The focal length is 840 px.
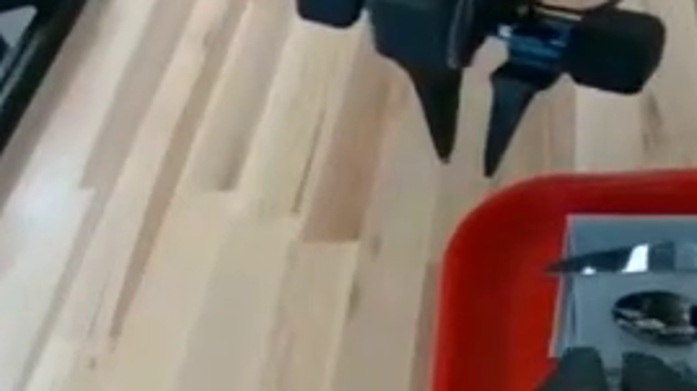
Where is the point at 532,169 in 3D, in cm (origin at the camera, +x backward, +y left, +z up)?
(-53.1, -11.8, 1.7)

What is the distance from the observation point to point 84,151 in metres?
0.646

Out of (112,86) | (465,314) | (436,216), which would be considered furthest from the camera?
(112,86)

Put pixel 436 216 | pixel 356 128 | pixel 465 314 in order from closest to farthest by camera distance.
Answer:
pixel 465 314 < pixel 436 216 < pixel 356 128

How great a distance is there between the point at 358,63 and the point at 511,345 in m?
0.274

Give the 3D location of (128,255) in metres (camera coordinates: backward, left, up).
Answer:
(-0.568, 0.133, -0.039)

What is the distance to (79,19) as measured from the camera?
757 mm

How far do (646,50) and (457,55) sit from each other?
0.092 meters

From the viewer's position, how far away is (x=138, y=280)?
1.809 ft

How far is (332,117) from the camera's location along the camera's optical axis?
61.0 cm

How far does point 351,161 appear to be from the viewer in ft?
1.891

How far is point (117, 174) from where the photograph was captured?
24.45 inches

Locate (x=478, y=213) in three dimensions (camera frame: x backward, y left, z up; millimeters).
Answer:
(-496, -77, -11)

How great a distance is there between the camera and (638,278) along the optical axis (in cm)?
44.7

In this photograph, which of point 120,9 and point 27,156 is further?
point 120,9

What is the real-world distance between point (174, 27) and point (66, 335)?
0.935ft

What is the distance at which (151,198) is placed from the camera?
23.53 inches

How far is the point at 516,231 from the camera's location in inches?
19.56

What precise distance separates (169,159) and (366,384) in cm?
24.0

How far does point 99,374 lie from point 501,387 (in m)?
0.230

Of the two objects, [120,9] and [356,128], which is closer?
[356,128]

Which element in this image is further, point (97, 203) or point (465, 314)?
point (97, 203)

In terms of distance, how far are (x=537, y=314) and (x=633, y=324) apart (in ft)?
0.181
